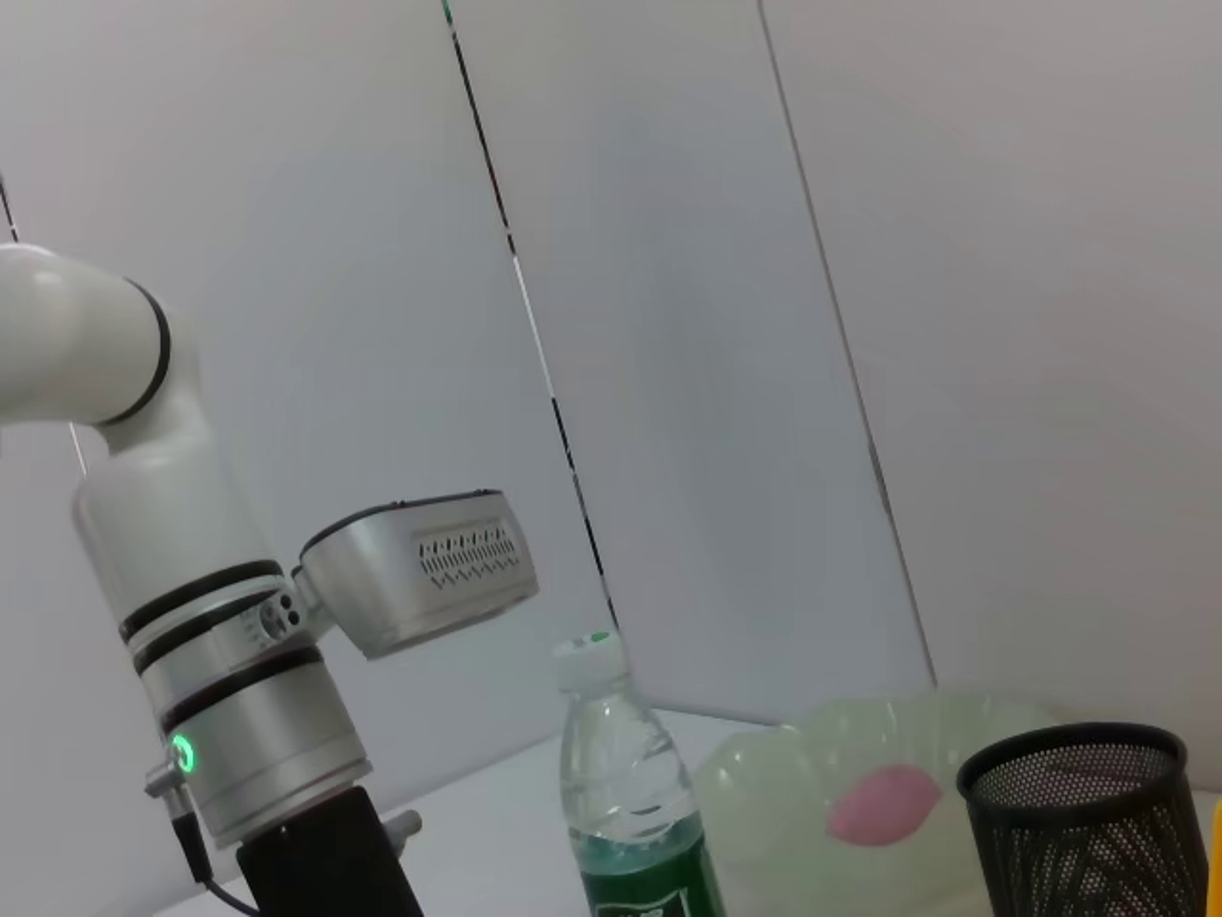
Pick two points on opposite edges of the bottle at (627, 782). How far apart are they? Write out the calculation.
Real span ~ 5.7 cm
Edges: (562, 799), (684, 768)
Apparent span = sqrt((684 - 562)**2 + (799 - 768)**2) = 126 px
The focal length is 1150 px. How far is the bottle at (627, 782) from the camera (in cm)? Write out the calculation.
Depth = focal length * real span / apparent span = 1150 * 5.7 / 126 = 52.0 cm
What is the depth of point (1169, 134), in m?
0.538
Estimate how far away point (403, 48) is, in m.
1.033
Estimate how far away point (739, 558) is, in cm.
91.0
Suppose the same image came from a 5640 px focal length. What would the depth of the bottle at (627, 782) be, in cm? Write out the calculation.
Depth = focal length * real span / apparent span = 5640 * 5.7 / 126 = 255.1 cm
